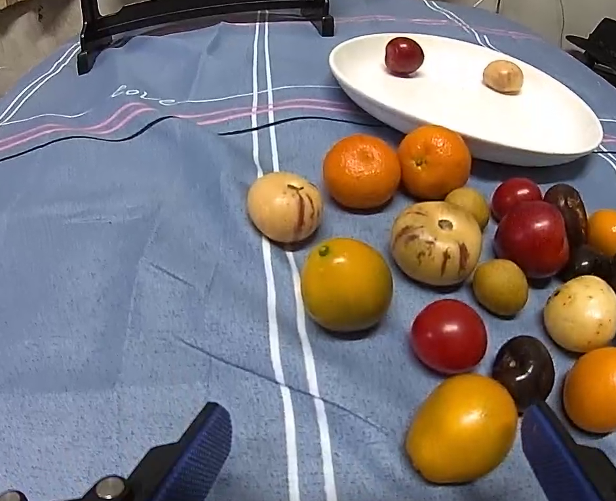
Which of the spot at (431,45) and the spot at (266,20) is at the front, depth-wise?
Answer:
The spot at (431,45).
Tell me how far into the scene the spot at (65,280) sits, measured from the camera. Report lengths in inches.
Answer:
I'd estimate 7.6 inches.
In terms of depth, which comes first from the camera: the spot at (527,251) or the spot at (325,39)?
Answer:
It's the spot at (527,251).
